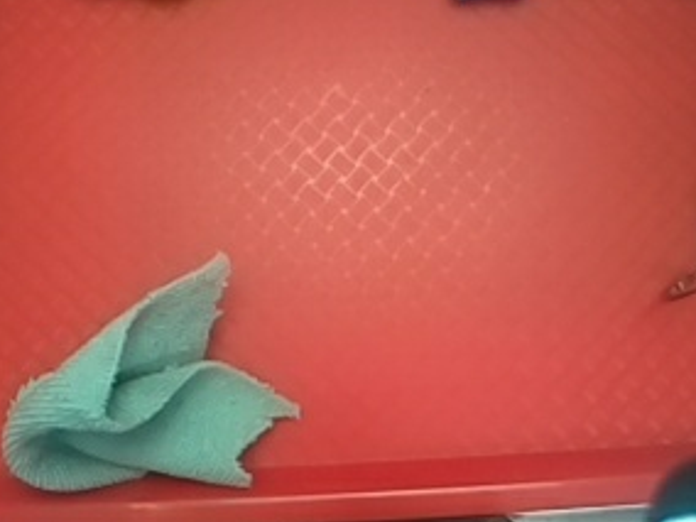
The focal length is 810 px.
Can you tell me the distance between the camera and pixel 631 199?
304mm

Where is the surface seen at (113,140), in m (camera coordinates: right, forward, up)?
(-0.088, 0.306, 0.045)

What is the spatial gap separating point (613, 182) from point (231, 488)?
0.181m

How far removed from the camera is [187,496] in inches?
11.10

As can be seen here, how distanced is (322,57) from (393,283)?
3.56 inches

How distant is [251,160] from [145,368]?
8.6 centimetres

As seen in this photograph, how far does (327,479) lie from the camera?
0.927 ft

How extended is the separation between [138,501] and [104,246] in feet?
0.308

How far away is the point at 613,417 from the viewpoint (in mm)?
293

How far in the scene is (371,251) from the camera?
301 millimetres

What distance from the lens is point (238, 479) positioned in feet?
0.916

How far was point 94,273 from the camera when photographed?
30.0 centimetres

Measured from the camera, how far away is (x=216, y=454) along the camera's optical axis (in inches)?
11.02

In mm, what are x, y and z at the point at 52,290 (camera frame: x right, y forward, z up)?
(-110, 299, -11)

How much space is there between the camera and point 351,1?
314 mm

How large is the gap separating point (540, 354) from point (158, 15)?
0.635 ft

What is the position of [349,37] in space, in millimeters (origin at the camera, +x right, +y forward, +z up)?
(0, 312, 85)

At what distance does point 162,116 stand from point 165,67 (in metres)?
0.019
